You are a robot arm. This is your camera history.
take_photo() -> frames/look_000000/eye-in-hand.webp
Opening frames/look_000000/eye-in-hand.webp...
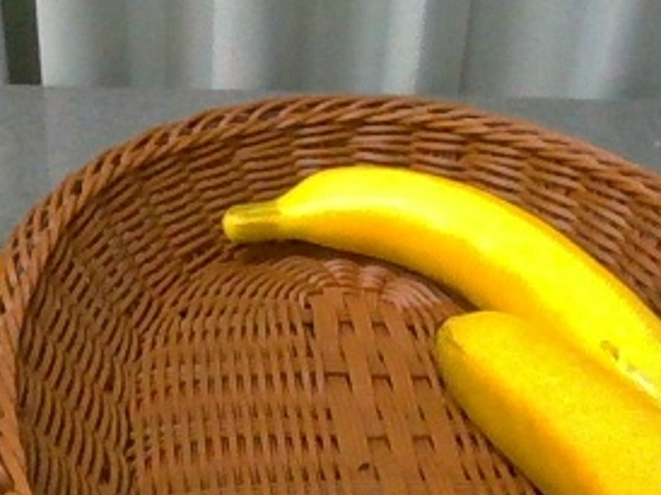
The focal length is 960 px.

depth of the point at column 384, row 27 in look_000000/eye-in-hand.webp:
659 mm
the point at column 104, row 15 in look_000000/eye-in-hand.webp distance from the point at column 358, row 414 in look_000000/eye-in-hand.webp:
386 mm
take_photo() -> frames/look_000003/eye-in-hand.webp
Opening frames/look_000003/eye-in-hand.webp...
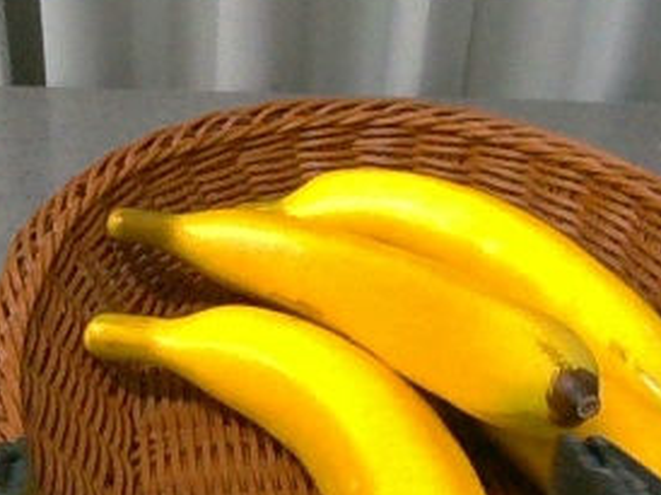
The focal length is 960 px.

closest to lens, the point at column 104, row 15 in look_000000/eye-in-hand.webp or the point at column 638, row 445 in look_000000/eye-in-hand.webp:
The point at column 638, row 445 in look_000000/eye-in-hand.webp
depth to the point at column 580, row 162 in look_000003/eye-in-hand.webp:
406 mm
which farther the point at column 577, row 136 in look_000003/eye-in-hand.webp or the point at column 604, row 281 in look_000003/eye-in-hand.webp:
The point at column 577, row 136 in look_000003/eye-in-hand.webp
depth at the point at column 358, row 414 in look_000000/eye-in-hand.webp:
338 mm
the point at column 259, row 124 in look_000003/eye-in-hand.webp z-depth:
418 mm
